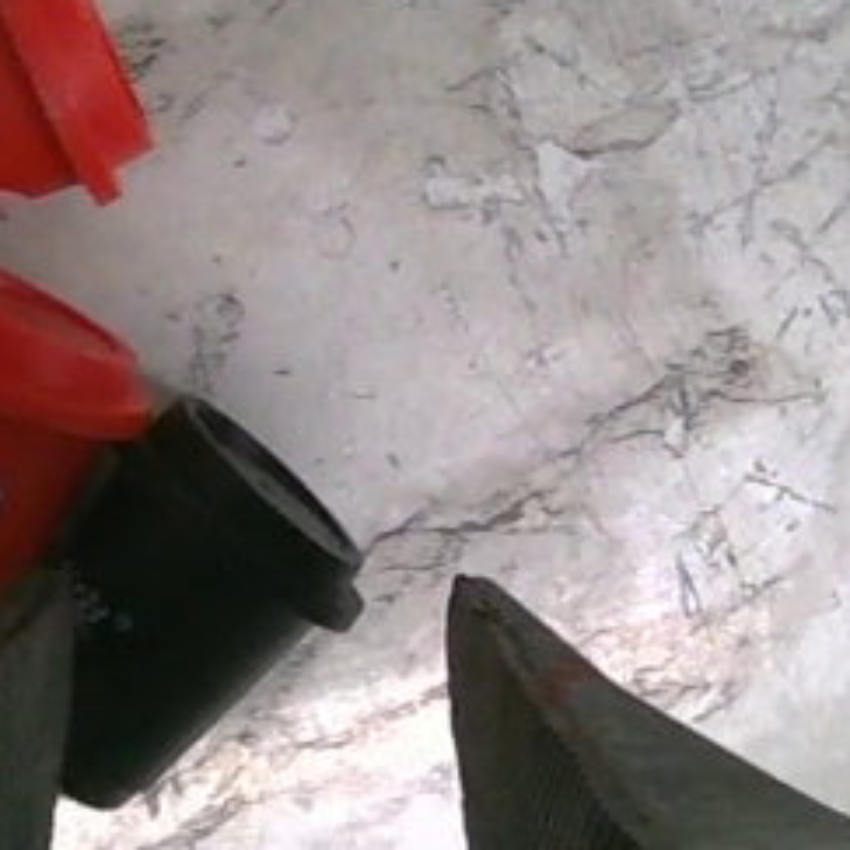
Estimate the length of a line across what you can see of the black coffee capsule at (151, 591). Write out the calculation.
True size ≈ 2.8 cm
Endpoints: (89, 512), (238, 701)
Size in pixels = sqrt((238 - 89)^2 + (701 - 512)^2) = 241 px
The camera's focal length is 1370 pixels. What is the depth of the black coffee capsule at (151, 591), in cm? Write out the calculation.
Distance from the camera = focal length * true size / size in pixels = 1370 * 2.8 / 241 = 15.9 cm
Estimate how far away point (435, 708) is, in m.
0.192
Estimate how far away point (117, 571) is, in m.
0.150
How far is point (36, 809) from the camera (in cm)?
12.4
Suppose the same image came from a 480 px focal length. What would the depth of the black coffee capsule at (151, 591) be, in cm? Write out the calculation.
Distance from the camera = focal length * true size / size in pixels = 480 * 2.8 / 241 = 5.6 cm
